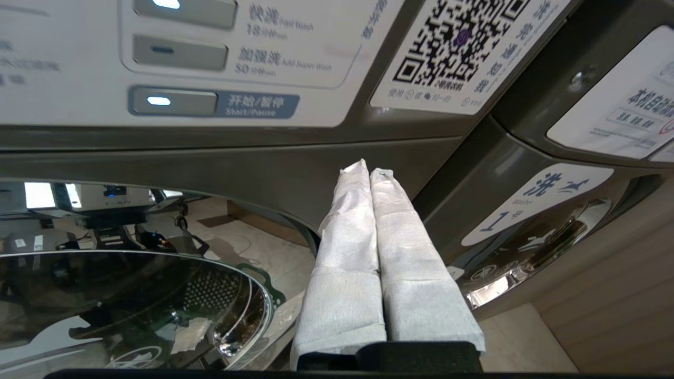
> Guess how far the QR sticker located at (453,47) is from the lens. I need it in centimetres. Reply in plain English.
The QR sticker located at (453,47) sits 17.6 cm from the camera.
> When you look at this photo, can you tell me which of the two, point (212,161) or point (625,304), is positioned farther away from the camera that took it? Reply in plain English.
Of point (212,161) and point (625,304), the one with the larger depth is point (625,304).
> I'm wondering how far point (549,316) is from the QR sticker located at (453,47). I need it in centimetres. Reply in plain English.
Taking depth into account, the QR sticker located at (453,47) and point (549,316) are 152.8 cm apart.
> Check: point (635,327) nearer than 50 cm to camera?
No
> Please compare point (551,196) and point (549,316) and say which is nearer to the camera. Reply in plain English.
Depth-wise, of point (551,196) and point (549,316), the nearer is point (551,196).
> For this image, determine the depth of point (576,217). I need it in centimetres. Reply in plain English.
The distance from the camera to point (576,217) is 64.4 cm.
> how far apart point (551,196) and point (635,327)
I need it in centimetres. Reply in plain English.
The estimated distance from point (635,327) to point (551,196) is 112.9 cm.
